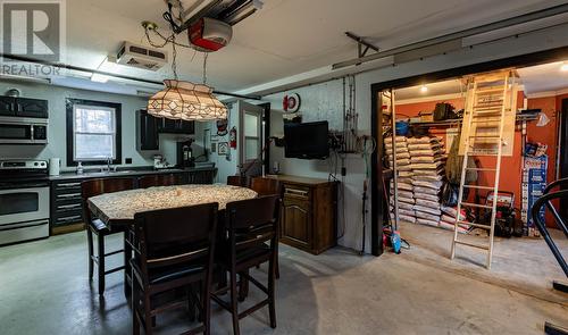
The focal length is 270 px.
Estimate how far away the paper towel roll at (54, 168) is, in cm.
457.4
